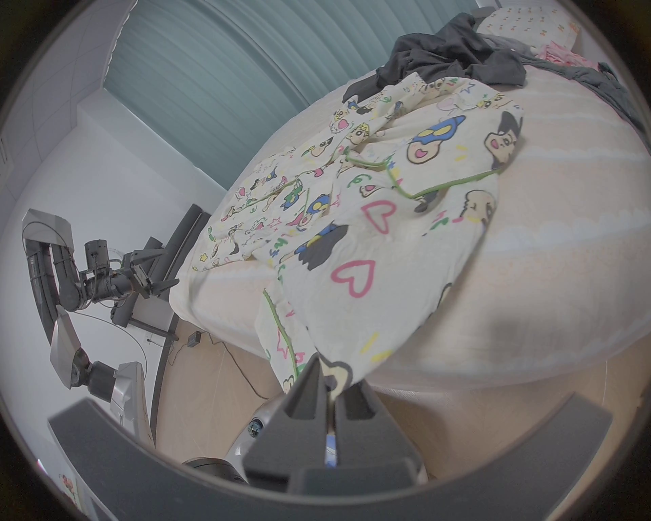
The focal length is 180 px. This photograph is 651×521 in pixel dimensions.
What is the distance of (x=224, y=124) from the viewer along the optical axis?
1393mm

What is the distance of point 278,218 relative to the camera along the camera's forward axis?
244 millimetres

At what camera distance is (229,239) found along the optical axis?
32.1 centimetres

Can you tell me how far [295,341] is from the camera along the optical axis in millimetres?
139

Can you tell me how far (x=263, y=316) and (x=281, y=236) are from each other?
9.3 centimetres

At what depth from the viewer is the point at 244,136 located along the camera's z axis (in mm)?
1534

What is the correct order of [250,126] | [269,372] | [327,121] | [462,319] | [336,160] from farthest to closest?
[250,126]
[269,372]
[327,121]
[336,160]
[462,319]

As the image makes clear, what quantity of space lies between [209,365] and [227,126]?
2170 mm

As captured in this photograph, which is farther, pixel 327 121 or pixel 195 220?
pixel 195 220

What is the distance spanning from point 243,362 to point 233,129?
2.098 meters

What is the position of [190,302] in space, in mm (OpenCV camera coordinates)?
(-328, 101, 358)

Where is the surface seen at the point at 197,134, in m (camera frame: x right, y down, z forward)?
(-1.454, -1.445, 1.452)

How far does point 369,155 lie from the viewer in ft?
0.663

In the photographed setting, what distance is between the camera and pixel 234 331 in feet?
0.738

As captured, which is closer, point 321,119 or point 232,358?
point 321,119

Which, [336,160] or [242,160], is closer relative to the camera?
[336,160]

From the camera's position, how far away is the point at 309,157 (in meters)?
0.266

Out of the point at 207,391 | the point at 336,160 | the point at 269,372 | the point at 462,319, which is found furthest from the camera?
the point at 207,391

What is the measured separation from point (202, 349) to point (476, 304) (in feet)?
5.057

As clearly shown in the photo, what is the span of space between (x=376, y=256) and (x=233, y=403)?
3.297 feet

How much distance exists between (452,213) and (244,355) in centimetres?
100.1

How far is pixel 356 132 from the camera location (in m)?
0.206

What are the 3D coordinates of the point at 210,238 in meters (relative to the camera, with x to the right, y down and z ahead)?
(-0.305, -0.058, 0.416)
